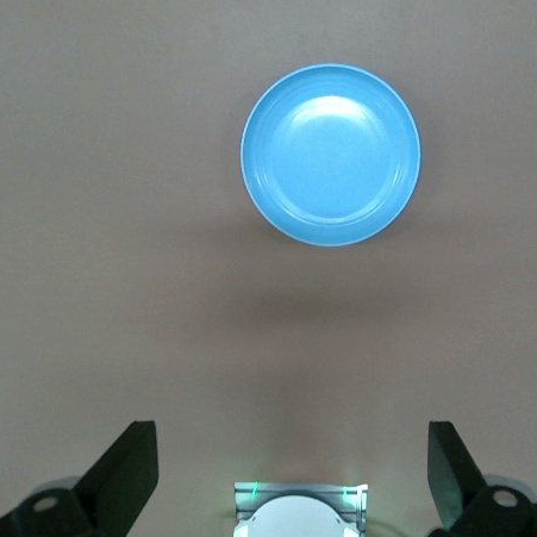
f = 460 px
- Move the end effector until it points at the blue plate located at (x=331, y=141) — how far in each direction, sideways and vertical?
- Right: 2 centimetres and up: 16 centimetres.
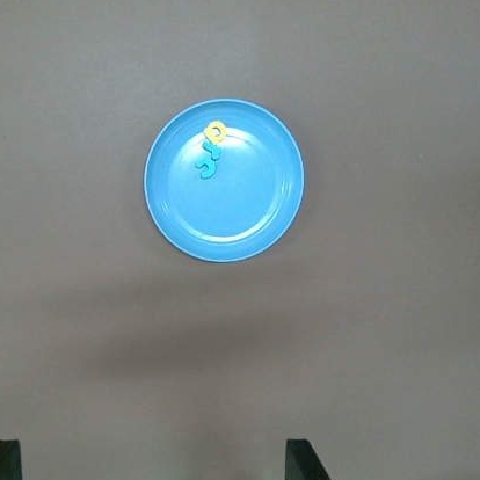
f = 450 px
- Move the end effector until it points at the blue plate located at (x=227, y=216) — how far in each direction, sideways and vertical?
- Right: 7 centimetres and up: 11 centimetres.
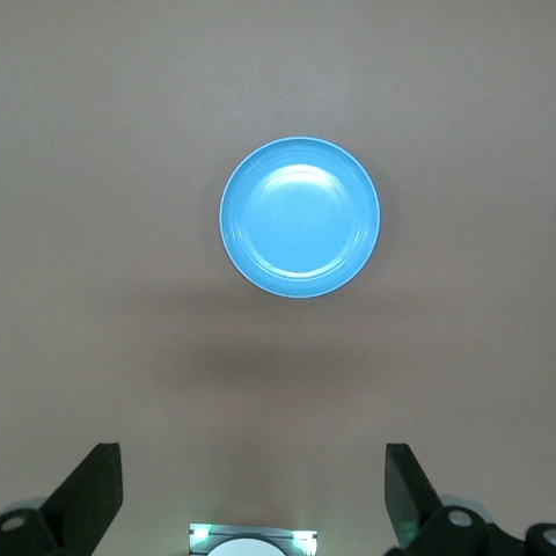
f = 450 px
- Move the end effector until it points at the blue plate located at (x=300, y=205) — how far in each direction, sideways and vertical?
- Right: 3 centimetres and up: 12 centimetres.
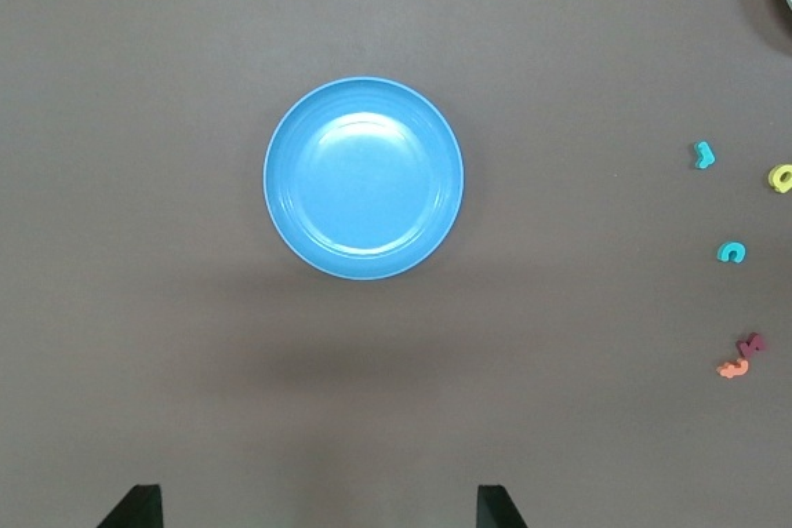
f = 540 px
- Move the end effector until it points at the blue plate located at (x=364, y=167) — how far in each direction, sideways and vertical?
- Right: 2 centimetres and up: 16 centimetres.
